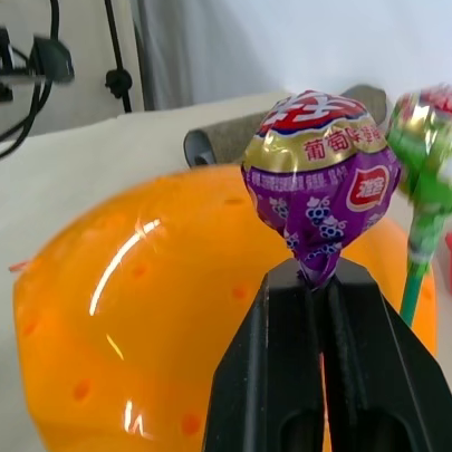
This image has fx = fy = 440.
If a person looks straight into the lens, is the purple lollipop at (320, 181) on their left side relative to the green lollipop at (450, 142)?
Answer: no
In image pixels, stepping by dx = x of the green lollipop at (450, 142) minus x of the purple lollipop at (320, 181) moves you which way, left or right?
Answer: right
